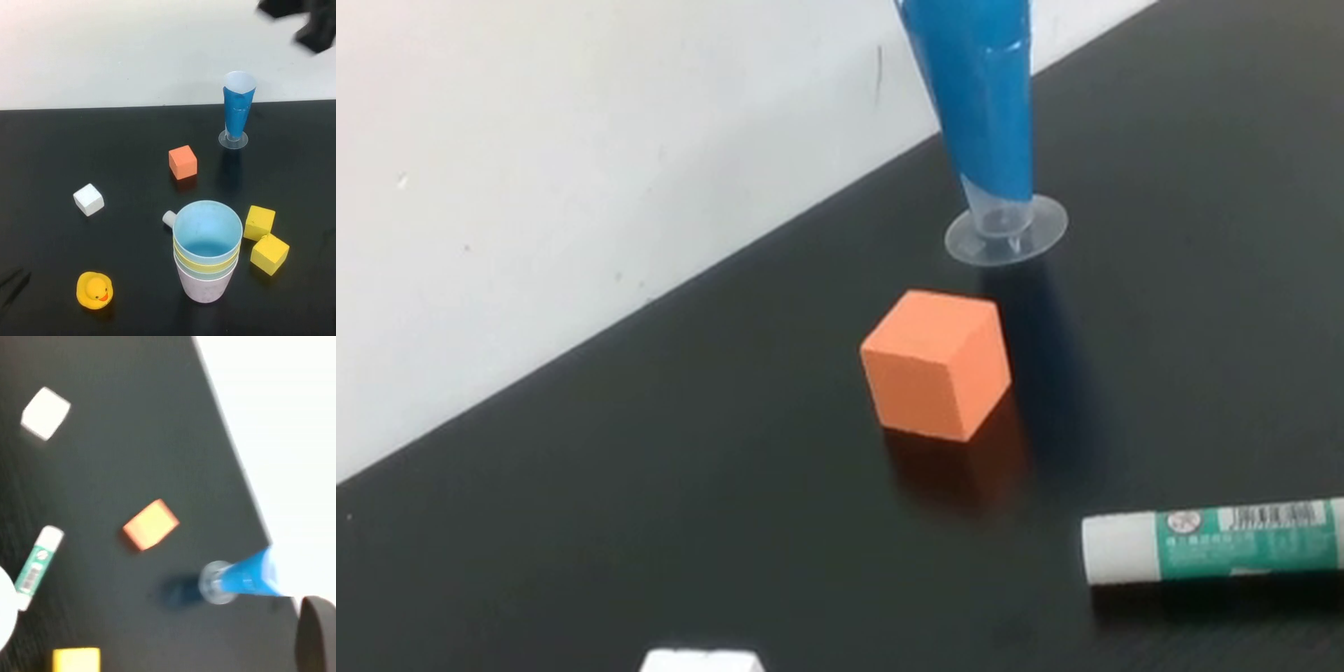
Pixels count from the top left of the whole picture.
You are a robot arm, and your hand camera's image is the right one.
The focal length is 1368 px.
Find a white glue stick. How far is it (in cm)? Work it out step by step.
Position in the image: (1232, 542)
Endpoints: (1228, 508), (1233, 576)
Apparent span = √((1233 − 1228)² + (576 − 508)²) = 68 px
Physical span ≈ 2.0 cm
Depth = focal length × physical span / apparent span = 1368 × 2.0 / 68 = 40.2 cm
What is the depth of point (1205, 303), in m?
0.528
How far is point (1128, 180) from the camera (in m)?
0.621
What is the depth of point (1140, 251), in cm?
57.0
